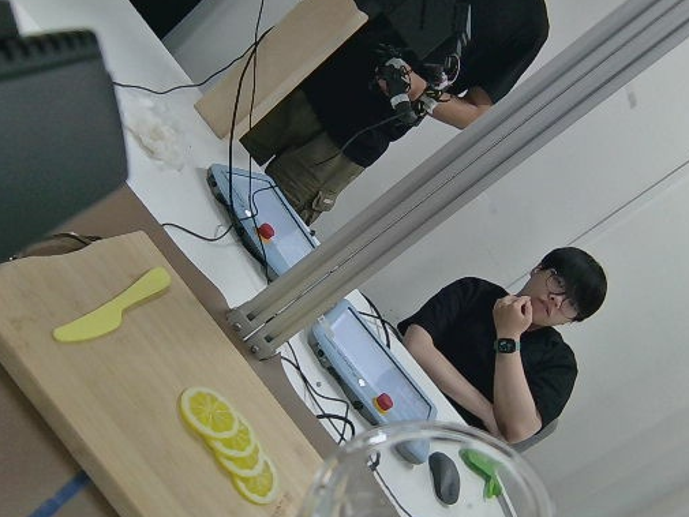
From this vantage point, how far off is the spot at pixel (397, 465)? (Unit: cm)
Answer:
14.3 centimeters
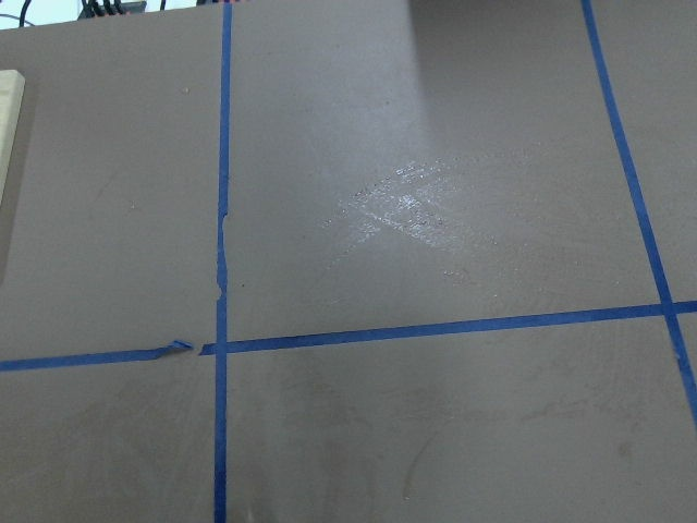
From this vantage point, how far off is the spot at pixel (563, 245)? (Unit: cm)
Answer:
46.9 centimeters
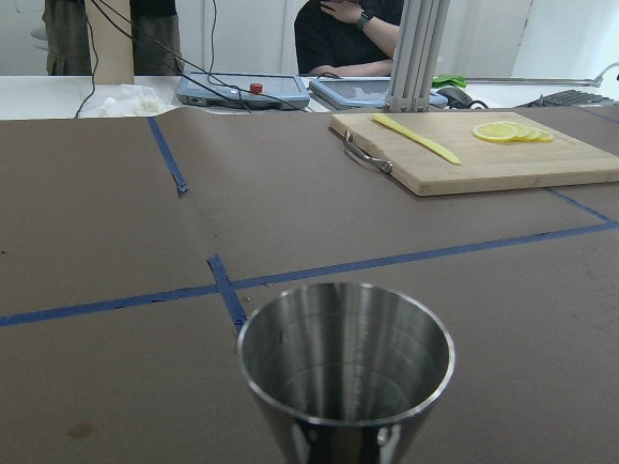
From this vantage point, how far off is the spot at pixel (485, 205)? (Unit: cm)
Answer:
51.8 centimeters
